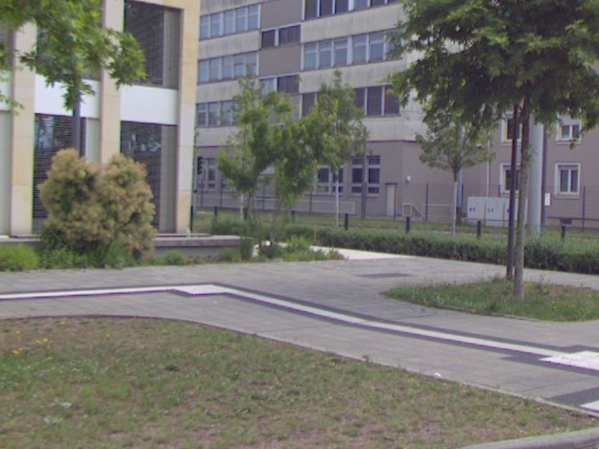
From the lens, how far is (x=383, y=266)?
59.5 feet

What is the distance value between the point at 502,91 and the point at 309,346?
6781 millimetres

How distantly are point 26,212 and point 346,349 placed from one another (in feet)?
66.2

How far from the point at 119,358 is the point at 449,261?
12.5 m

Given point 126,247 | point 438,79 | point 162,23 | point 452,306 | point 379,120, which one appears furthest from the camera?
point 379,120

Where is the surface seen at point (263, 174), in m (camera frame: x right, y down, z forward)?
(-0.80, -1.11, 21.22)

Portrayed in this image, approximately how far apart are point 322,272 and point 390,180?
46223 mm

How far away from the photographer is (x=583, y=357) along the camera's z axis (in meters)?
8.97

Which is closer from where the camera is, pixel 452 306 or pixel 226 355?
pixel 226 355

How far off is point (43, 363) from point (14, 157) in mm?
20399

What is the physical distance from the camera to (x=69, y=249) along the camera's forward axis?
16652mm

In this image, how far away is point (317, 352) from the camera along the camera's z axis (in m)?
8.82

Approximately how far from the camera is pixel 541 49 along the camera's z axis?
14.1m

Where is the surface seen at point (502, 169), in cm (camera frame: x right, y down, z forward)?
(1249, -323, 5462)

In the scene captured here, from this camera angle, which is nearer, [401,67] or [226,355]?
[226,355]

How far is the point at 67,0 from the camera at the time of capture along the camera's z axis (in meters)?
8.26

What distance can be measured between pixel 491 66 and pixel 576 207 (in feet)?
129

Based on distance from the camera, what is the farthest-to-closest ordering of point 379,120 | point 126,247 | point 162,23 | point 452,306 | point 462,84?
point 379,120, point 162,23, point 126,247, point 462,84, point 452,306

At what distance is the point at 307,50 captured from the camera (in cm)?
7021

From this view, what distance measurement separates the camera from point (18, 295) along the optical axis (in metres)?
12.4

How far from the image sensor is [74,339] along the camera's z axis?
920 cm

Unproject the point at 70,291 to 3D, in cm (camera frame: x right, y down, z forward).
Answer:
(-318, 90, 1292)

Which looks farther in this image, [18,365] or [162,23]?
[162,23]
